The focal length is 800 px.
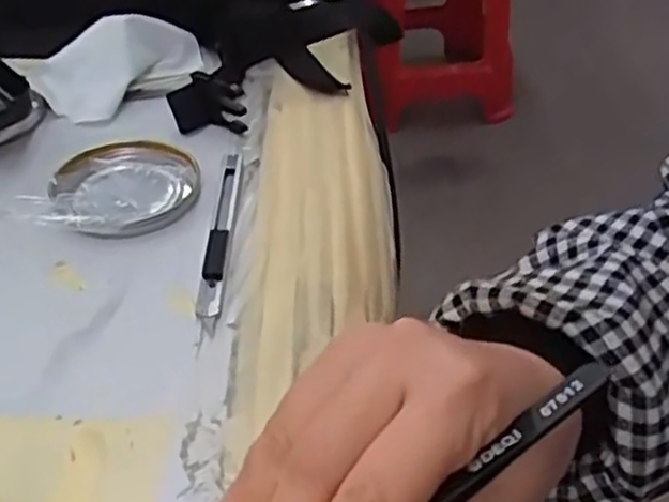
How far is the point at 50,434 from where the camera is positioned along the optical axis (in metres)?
0.303

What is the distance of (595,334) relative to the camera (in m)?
0.278

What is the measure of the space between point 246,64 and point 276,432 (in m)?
0.345

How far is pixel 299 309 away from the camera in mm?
348

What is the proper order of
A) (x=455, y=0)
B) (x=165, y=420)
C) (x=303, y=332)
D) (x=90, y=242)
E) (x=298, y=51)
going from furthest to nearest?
(x=455, y=0)
(x=298, y=51)
(x=90, y=242)
(x=303, y=332)
(x=165, y=420)

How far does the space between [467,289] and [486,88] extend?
5.752 ft

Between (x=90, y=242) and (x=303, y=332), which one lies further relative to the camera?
(x=90, y=242)

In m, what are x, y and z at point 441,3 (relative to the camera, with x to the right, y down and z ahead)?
(0.299, -0.698, 2.302)

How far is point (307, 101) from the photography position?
0.500m

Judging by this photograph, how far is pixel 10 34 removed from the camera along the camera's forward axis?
56.1 centimetres

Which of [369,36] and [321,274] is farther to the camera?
[369,36]

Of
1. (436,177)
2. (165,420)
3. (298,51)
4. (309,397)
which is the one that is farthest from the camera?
(436,177)

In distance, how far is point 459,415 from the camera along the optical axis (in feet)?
0.710

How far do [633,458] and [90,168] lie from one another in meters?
0.309

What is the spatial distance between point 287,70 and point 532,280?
276 mm

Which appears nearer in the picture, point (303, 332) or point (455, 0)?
point (303, 332)

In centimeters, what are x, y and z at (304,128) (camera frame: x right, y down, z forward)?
(-1.8, -7.2, 47.1)

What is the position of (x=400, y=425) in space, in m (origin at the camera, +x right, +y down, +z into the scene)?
(0.018, 0.047, 0.218)

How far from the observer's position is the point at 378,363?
0.236m

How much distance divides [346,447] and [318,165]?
9.60 inches

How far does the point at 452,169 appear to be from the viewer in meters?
1.978

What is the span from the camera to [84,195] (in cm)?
41.1
